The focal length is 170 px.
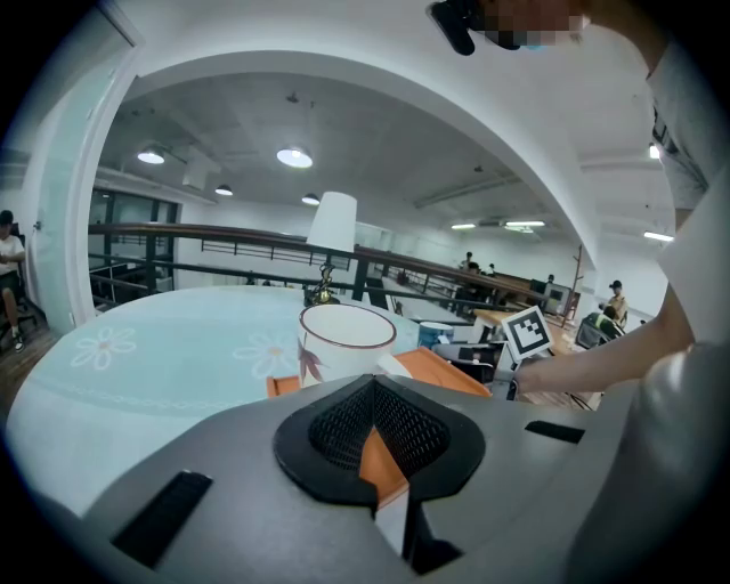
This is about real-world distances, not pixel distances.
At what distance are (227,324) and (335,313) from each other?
0.354 m

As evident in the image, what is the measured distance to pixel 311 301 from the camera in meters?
0.540

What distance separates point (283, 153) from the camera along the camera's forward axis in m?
1.810

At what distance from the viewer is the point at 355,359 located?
0.373ft

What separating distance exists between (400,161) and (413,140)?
2.356ft

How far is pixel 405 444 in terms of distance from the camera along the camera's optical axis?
0.070 meters

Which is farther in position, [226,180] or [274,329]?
[226,180]

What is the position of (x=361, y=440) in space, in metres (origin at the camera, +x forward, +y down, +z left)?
(0.082, 0.088, 0.005)

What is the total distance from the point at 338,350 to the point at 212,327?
386mm

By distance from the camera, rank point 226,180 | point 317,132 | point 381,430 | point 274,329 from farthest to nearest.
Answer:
1. point 226,180
2. point 317,132
3. point 274,329
4. point 381,430

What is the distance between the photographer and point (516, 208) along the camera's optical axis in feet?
11.421

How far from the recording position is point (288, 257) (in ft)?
17.087

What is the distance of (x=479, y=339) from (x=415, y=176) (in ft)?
13.273

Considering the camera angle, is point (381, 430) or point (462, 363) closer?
point (381, 430)

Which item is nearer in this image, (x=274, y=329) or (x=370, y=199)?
(x=274, y=329)

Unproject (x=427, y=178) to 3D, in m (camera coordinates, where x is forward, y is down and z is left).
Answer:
(3.637, -2.722, -1.399)

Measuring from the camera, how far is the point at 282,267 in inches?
192.62

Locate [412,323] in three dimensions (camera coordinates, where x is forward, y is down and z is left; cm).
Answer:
(61.2, 11.9, -15.7)

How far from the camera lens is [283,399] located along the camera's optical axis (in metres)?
0.068

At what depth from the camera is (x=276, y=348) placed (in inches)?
12.14

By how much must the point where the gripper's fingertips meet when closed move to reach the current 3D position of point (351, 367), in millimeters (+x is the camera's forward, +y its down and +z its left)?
(5, 1, 20)

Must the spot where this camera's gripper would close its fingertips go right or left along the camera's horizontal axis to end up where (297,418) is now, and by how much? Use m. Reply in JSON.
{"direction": "left", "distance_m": 0.036}

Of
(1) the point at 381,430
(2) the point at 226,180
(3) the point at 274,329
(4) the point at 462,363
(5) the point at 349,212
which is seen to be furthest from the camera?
(2) the point at 226,180

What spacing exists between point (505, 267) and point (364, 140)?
17.173 ft

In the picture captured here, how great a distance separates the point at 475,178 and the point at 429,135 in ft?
5.156

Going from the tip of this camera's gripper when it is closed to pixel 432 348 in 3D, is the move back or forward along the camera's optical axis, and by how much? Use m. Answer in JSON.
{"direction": "forward", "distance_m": 0.171}

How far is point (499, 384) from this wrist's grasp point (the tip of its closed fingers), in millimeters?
214
